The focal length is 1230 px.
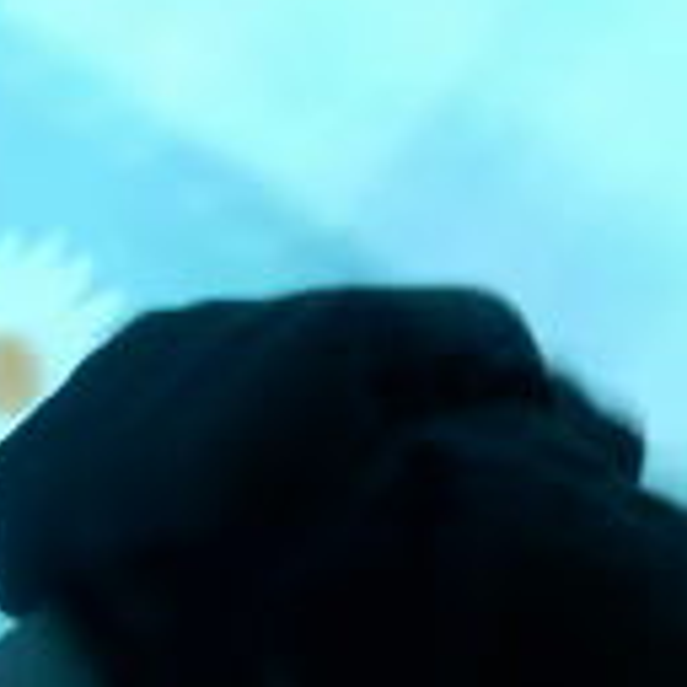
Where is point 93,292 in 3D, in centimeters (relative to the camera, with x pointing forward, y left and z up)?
(50.1, 10.3, 2.1)

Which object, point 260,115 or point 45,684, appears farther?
point 260,115

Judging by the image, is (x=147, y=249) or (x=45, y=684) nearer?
(x=45, y=684)

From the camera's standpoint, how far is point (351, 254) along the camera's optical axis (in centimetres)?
47.2

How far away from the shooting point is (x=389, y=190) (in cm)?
47.2

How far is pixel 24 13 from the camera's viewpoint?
0.530m

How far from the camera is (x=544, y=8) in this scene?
18.41 inches

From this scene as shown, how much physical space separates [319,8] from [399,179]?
82 mm

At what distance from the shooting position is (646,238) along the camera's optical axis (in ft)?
1.462

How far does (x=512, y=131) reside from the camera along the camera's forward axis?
0.462 m

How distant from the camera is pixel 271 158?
19.17 inches

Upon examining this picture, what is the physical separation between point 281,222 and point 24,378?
128mm

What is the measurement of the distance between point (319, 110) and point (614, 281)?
0.429ft

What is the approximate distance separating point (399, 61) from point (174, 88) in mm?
94

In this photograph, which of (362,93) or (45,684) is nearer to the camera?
(45,684)

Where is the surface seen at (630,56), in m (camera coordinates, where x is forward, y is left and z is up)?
(0.459, -0.102, 0.103)

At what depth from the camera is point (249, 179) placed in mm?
488

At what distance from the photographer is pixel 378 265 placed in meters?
0.467

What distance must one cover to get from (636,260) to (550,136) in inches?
2.17

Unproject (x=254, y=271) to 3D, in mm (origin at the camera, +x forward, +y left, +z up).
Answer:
(481, 35, 28)

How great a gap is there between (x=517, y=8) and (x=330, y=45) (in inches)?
2.86
